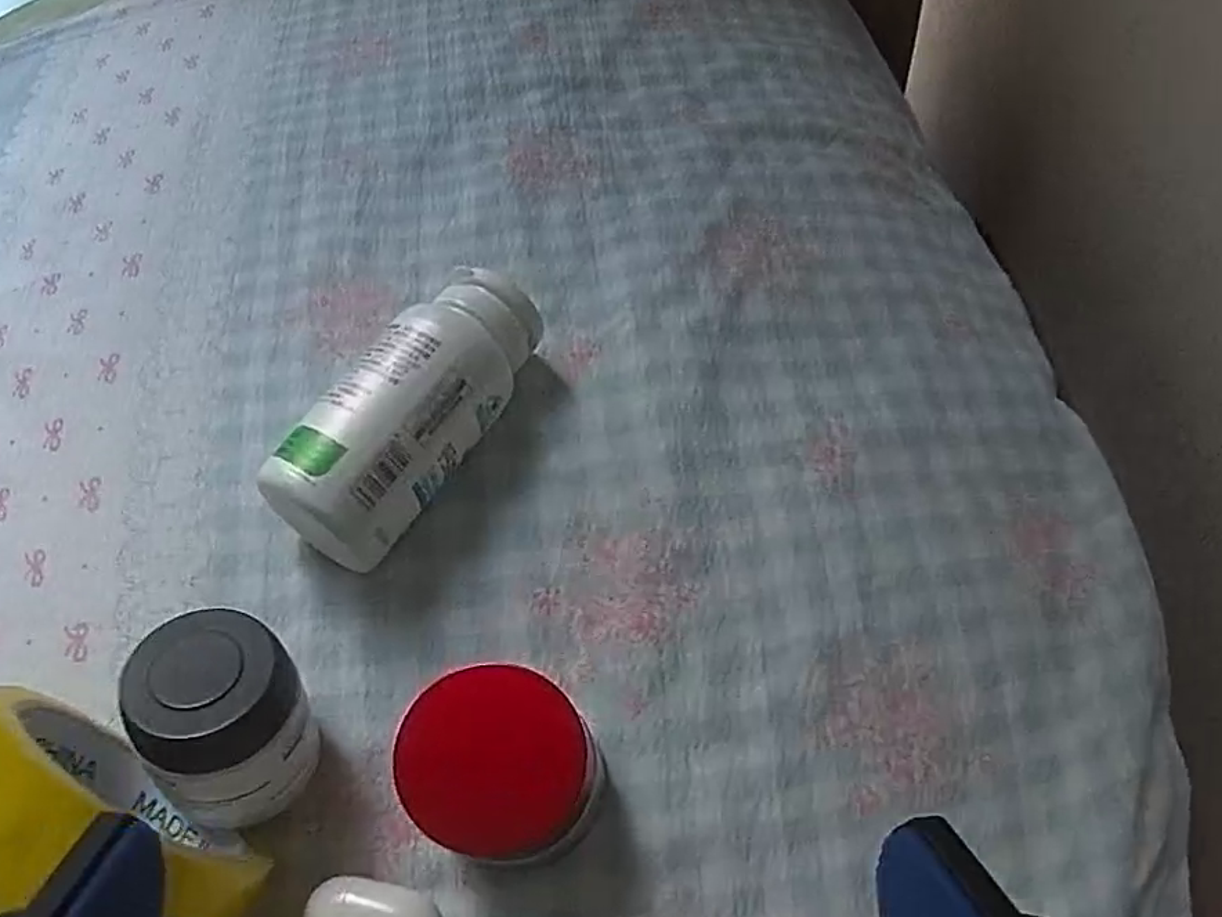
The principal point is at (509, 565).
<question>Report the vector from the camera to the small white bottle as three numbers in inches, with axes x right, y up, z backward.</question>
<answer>(-1.6, 1.7, -10.1)</answer>
